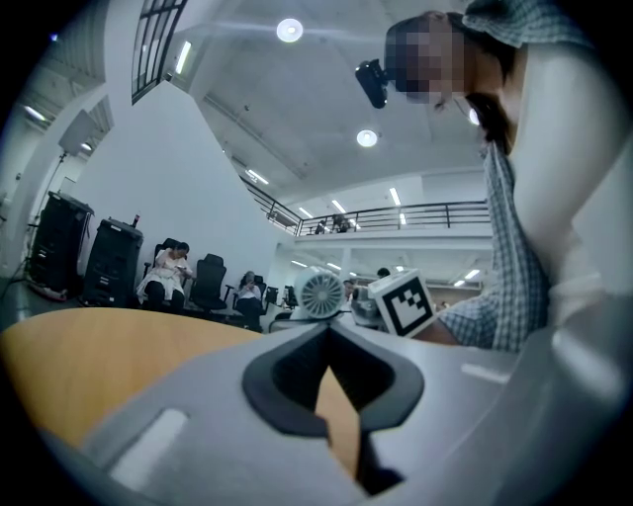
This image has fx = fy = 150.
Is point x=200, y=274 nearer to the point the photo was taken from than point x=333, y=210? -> Yes
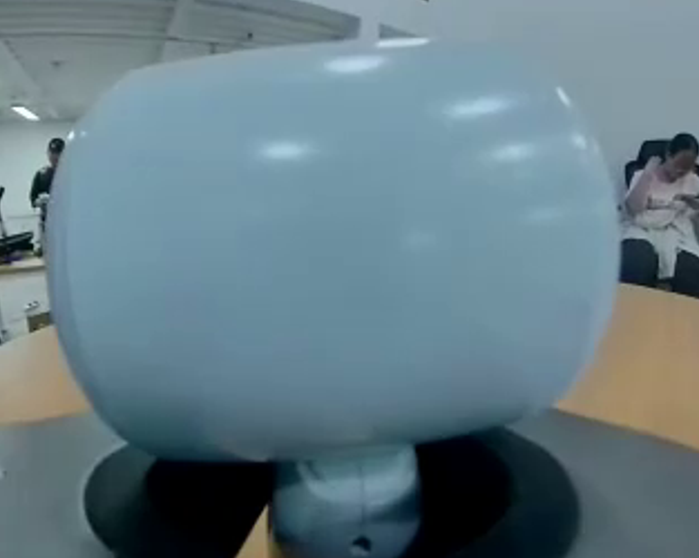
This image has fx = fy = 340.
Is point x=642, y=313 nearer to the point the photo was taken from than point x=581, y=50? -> Yes
